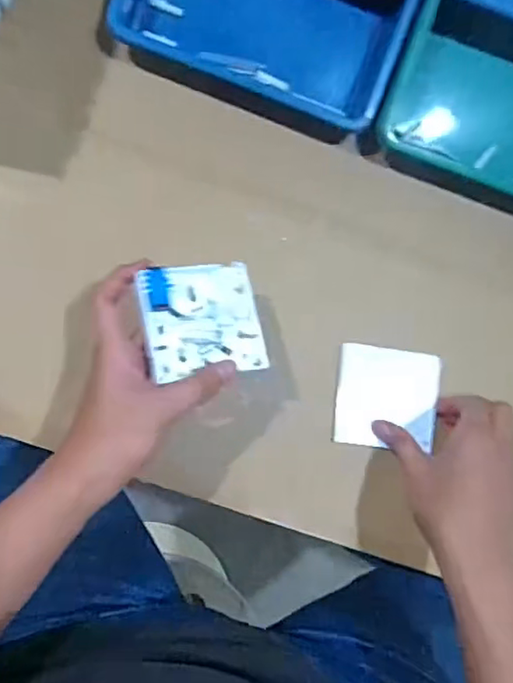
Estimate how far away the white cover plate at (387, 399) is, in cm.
52.9
